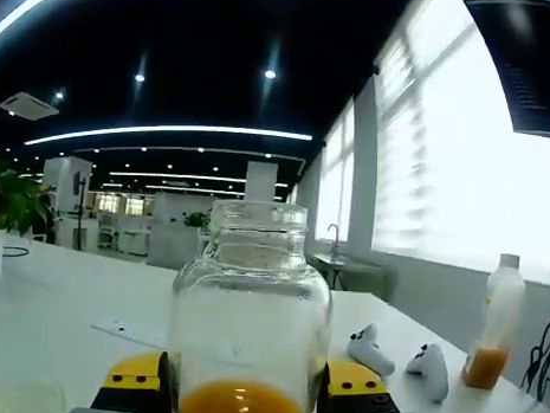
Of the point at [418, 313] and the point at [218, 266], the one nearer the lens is the point at [218, 266].
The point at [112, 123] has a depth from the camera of 382.2cm.
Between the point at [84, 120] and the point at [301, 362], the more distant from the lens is the point at [84, 120].
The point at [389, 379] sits 28.8cm from the camera.
